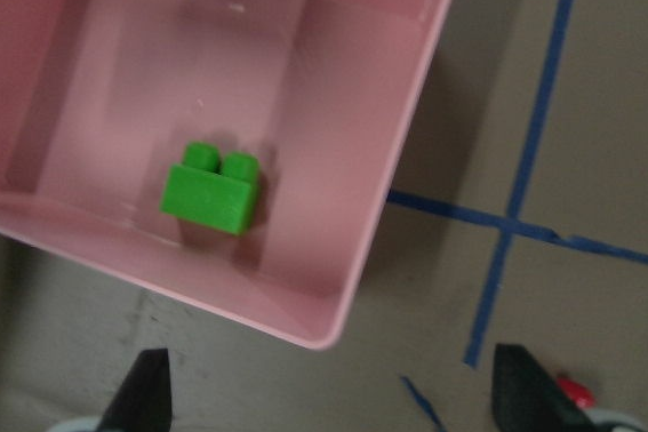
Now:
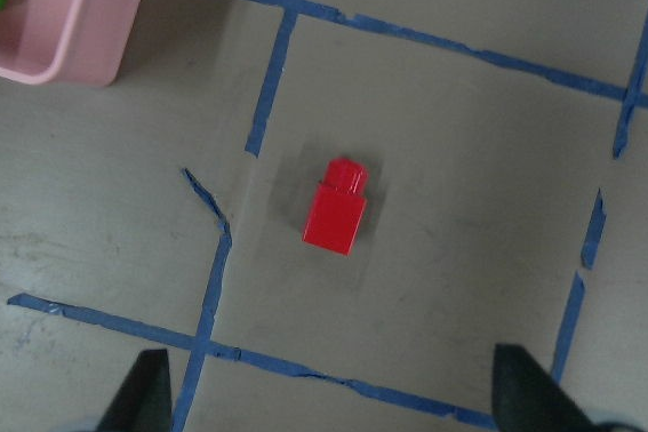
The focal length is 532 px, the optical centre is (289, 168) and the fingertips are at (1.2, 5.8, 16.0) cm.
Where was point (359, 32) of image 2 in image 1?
[576, 252]
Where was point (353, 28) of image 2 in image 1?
[570, 248]
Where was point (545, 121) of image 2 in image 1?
out of view
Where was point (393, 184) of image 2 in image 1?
[616, 403]
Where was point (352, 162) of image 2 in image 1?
[572, 380]
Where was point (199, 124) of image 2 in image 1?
[418, 335]
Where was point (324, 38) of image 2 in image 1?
[540, 257]
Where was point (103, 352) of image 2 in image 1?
out of view
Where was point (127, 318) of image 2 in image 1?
out of view
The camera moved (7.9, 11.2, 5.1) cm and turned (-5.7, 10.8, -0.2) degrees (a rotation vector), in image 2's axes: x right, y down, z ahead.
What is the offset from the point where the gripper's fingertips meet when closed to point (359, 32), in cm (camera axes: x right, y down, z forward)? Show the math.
Match in image 1: (576, 252)
Lens distortion: small
With the camera's turn undone = (576, 252) rotated by (5.7, -10.8, 0.2) degrees = (455, 195)
Disparity in y = 195 - 32 = 163 px
Pixels from centre = 195 - 168 = 27 px
Depth = (focal length · move down - pixels from centre · move ahead) / disparity = (532 · 11.2 - 27 · 5.1) / 163 = (5958.4 - 137.7) / 163 = 5820.7 / 163 = 35.7 cm
Right of the camera = (x - centre x) · depth / focal length = (359 - 289) · 35.7 / 532 = 4.7 cm
Down from the camera = (y - centre y) · depth / focal length = (32 - 168) · 35.7 / 532 = -9.1 cm
Offset = (right, down, depth) - fingertips = (4.7, -9.1, 35.7) - (1.2, 5.8, 16.0) = (3.5, -14.9, 19.7) cm
Between the fingers? no
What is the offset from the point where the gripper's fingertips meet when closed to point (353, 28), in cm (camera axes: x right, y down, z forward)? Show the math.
Match in image 1: (570, 248)
Lens distortion: small
With the camera's turn undone = (570, 248) rotated by (5.7, -10.8, 0.2) degrees = (450, 191)
Disparity in y = 191 - 28 = 163 px
Pixels from centre = 191 - 168 = 23 px
Depth = (focal length · move down - pixels from centre · move ahead) / disparity = (532 · 11.2 - 23 · 5.1) / 163 = (5958.4 - 117.3) / 163 = 5841.1 / 163 = 35.8 cm
Right of the camera = (x - centre x) · depth / focal length = (353 - 289) · 35.8 / 532 = 4.3 cm
Down from the camera = (y - centre y) · depth / focal length = (28 - 168) · 35.8 / 532 = -9.4 cm
Offset = (right, down, depth) - fingertips = (4.3, -9.4, 35.8) - (1.2, 5.8, 16.0) = (3.1, -15.2, 19.8) cm
Between the fingers? no
